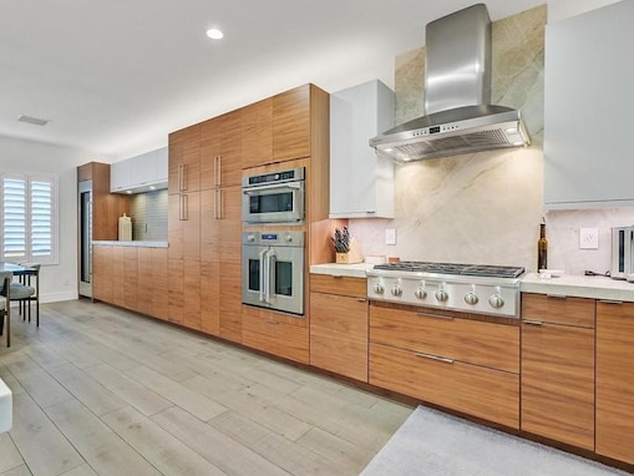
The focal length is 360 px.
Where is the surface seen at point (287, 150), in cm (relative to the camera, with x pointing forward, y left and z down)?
(301, 26, -74)

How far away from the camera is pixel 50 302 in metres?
5.55

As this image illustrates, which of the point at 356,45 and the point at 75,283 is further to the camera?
the point at 75,283

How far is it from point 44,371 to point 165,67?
2817 millimetres

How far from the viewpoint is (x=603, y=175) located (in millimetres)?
2029

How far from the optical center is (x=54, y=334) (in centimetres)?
380

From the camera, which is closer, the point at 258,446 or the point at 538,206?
the point at 258,446

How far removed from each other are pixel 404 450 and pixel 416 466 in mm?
121

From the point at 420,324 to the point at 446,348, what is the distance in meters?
0.20

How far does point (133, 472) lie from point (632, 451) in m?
2.33

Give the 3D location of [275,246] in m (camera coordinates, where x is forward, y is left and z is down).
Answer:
(3.08, 0.36, 0.07)

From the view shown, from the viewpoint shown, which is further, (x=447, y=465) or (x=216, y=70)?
(x=216, y=70)

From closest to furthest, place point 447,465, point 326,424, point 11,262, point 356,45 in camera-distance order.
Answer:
point 447,465, point 326,424, point 356,45, point 11,262

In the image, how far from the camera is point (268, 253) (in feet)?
10.2

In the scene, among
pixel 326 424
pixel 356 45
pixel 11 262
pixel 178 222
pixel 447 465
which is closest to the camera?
pixel 447 465

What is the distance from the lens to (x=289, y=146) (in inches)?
118

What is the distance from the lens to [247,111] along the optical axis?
131 inches

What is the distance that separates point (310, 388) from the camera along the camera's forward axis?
2.62m

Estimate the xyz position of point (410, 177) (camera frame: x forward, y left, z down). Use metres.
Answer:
(2.97, -0.75, -0.49)

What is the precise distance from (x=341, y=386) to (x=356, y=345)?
0.35 m

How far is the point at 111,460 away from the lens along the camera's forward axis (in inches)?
67.9

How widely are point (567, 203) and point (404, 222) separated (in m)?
1.13

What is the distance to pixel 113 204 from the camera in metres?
5.89
